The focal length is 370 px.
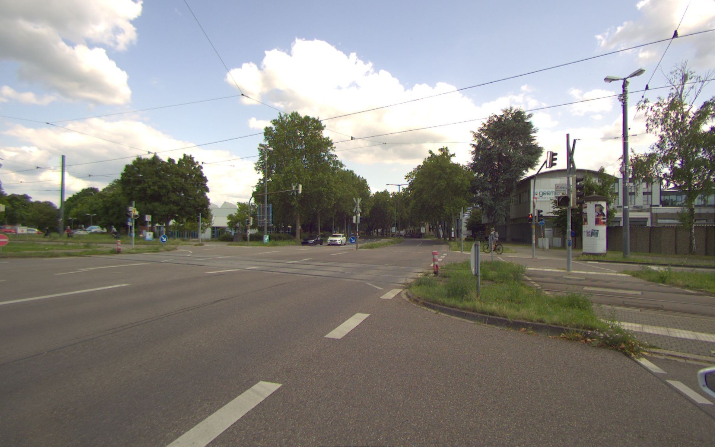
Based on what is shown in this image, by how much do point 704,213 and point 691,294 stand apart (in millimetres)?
53909

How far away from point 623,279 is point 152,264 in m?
16.2

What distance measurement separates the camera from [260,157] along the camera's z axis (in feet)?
169

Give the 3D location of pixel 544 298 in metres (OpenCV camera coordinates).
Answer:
(3.54, 1.33, 7.04)

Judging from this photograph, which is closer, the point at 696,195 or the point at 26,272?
the point at 26,272

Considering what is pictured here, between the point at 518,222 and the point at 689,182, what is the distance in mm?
28734

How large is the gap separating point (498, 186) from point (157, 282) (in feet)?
183

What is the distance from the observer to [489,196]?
4854cm

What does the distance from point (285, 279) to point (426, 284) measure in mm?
4029

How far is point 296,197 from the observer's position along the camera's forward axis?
183 feet

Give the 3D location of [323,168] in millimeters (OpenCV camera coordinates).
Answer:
(-5522, -8235, 54215)

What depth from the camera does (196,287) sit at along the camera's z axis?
865 cm

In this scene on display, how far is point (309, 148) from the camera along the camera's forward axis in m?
51.5

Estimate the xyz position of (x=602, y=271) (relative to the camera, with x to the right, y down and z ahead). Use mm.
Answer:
(8675, 1550, 13128)

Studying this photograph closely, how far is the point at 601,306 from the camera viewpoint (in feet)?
23.1

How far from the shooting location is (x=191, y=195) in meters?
56.9

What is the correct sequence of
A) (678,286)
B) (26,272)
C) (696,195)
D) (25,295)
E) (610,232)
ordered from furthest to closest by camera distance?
(610,232)
(696,195)
(26,272)
(678,286)
(25,295)

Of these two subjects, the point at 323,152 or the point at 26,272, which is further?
the point at 323,152

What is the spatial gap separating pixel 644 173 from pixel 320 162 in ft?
130

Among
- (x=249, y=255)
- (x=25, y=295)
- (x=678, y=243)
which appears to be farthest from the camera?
(x=678, y=243)

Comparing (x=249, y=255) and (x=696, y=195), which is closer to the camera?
(x=249, y=255)

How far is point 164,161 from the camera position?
176 feet

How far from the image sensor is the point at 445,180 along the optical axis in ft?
164
